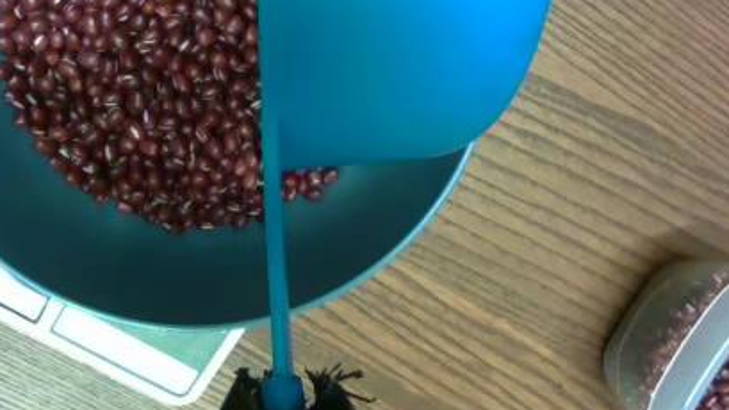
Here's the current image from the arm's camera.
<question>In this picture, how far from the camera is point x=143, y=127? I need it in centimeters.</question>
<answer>roughly 19.5 centimeters</answer>
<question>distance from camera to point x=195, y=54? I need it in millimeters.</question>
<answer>roughly 196 millimeters</answer>
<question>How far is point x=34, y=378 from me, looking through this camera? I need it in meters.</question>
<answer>roughly 0.258 meters</answer>
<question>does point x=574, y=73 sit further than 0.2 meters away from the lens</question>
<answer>yes</answer>
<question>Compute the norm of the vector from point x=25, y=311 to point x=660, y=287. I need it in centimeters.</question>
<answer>roughly 29.3 centimeters</answer>
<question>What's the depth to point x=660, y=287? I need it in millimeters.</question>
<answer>roughly 292 millimeters</answer>
